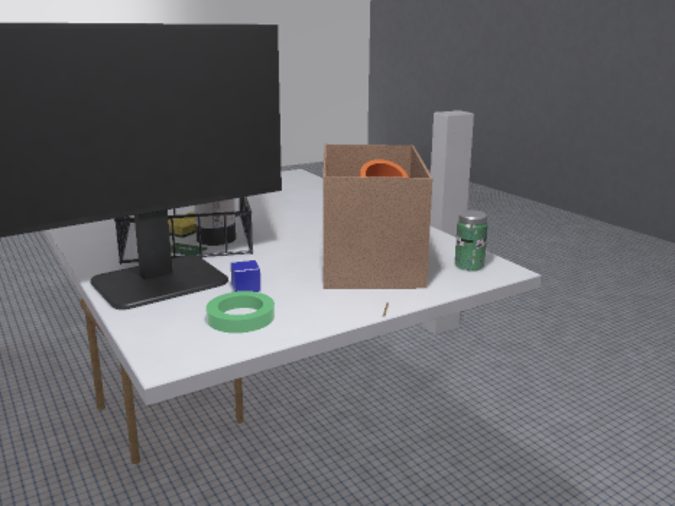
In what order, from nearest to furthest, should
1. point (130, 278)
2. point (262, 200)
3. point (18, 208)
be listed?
point (18, 208)
point (130, 278)
point (262, 200)

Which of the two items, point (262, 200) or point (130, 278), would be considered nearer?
point (130, 278)

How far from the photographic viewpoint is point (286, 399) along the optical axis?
260.9 cm

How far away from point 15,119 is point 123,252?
42.3cm

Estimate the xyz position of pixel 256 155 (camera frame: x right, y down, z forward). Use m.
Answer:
(-0.161, -0.196, 1.330)

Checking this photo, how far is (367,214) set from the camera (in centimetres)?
121.5

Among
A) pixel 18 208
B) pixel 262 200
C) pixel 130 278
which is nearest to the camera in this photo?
pixel 18 208

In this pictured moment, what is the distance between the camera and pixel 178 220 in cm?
157.6

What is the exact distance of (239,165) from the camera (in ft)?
4.313

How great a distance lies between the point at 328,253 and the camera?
1242mm

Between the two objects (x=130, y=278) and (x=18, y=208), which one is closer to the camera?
(x=18, y=208)

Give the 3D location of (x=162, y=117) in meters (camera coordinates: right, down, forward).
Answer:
(-0.312, -0.243, 1.199)

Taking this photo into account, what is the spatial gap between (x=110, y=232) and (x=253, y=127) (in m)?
0.490

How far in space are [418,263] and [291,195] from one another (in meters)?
0.708

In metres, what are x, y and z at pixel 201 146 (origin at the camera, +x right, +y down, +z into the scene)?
(-0.255, -0.201, 1.258)

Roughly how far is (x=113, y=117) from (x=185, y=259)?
0.346m

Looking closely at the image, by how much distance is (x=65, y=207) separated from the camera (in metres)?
1.152

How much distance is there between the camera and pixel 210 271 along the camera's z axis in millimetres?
1327

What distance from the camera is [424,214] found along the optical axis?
1216 mm

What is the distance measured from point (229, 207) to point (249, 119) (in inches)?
9.91

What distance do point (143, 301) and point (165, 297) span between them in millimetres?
39

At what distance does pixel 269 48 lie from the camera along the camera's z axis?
127.6 cm
